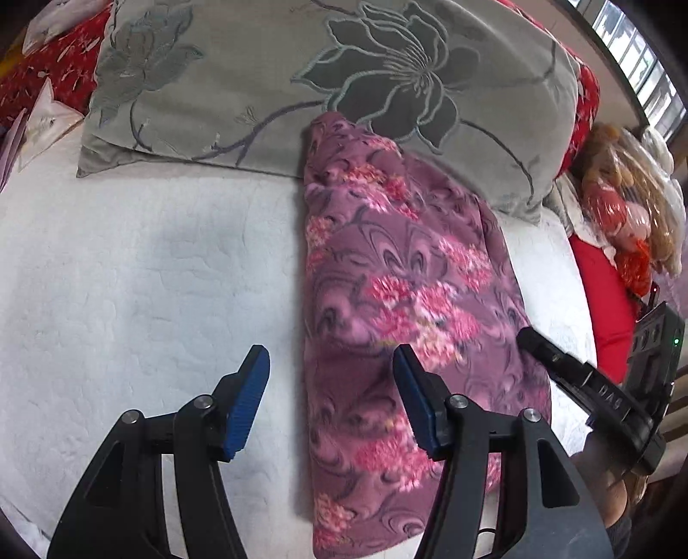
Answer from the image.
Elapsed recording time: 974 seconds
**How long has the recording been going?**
974 seconds

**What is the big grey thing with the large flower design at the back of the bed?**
A pillow

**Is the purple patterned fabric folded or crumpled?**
Folded

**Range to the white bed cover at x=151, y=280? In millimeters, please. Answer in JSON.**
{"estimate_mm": 165}

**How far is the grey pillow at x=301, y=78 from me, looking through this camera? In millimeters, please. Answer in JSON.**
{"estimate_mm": 180}

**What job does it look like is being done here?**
A piece of floral fabric is being folded on a bed using grippers.

